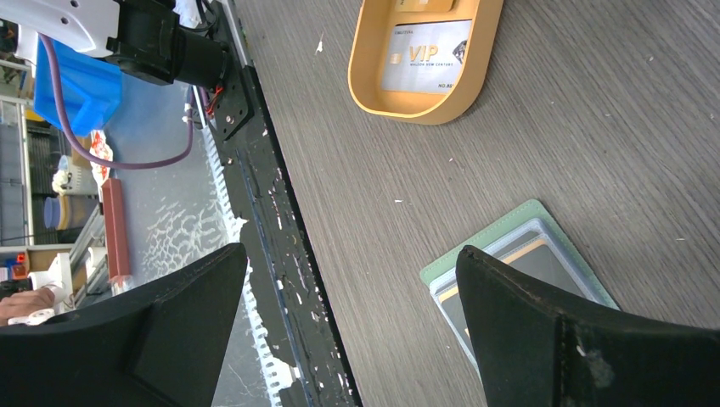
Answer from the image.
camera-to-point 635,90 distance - 8.3 inches
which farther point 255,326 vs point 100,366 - Point 255,326
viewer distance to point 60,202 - 119.8 inches
